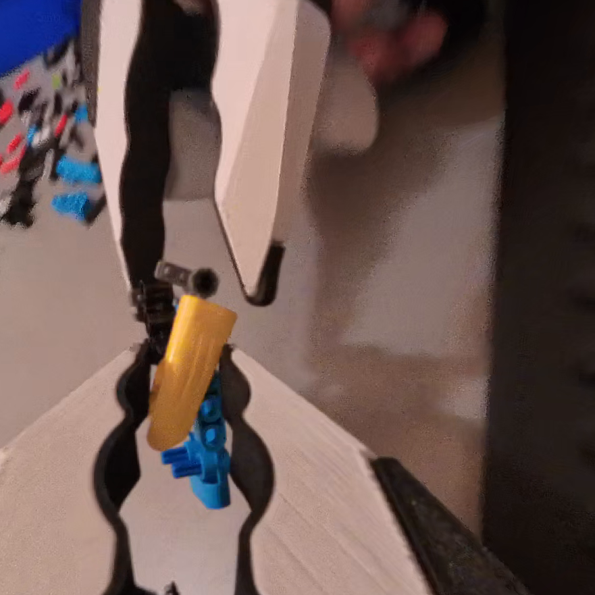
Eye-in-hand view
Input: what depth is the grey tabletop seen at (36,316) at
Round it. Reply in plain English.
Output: Around 28 centimetres.
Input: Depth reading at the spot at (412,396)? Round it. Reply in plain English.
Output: 18 centimetres, roughly.
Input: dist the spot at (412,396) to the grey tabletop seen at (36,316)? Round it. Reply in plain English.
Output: Approximately 21 centimetres.
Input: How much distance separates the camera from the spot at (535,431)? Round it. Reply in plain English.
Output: That's 15 centimetres.
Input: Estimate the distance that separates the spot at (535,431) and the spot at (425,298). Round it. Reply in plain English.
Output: My estimate is 7 centimetres.
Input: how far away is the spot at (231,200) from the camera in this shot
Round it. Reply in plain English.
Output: It's 14 centimetres away.
